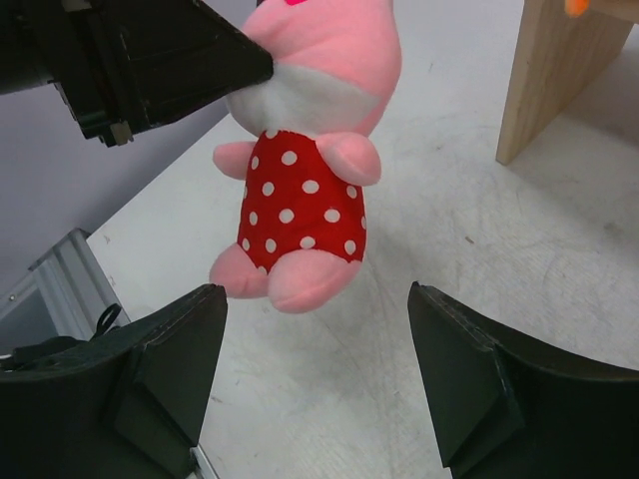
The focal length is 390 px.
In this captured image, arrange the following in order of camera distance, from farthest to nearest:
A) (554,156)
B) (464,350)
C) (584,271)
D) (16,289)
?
(16,289) > (554,156) > (584,271) > (464,350)

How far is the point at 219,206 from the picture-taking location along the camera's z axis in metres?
0.522

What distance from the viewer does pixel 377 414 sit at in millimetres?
363

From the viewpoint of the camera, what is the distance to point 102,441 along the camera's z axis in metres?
0.067

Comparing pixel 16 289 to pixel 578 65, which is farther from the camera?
pixel 16 289

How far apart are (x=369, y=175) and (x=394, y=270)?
237mm

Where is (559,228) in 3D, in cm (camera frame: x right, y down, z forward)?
(24.0, -1.0, 38.6)

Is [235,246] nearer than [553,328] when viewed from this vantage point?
Yes

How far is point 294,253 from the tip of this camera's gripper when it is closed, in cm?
6.1

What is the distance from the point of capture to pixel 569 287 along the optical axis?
362 mm

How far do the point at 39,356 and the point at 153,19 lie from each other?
0.293m

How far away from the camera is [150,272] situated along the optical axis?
508mm

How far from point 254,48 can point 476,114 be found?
0.356m

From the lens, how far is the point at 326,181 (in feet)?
0.689

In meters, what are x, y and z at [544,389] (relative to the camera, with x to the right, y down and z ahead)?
(0.036, 0.024, 0.062)

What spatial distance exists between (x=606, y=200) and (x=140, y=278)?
0.539 meters

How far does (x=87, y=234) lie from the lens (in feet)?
1.926

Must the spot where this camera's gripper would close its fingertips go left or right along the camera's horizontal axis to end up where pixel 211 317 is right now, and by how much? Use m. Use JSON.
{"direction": "left", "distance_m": 0.033}

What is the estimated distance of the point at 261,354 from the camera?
16.52 inches

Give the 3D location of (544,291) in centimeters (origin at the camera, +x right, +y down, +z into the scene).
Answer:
(21.4, 5.1, 36.6)

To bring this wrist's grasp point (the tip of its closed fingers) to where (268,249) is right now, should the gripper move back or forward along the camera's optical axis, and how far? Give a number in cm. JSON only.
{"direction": "forward", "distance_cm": 7.1}

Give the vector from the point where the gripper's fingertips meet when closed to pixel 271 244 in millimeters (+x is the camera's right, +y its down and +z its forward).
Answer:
(-23, -15, 69)

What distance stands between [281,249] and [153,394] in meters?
0.133

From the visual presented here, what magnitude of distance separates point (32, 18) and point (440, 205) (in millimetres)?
386

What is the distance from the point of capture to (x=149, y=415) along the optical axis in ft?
0.279

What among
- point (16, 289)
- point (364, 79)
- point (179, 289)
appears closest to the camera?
point (364, 79)

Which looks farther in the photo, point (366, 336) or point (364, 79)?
point (366, 336)
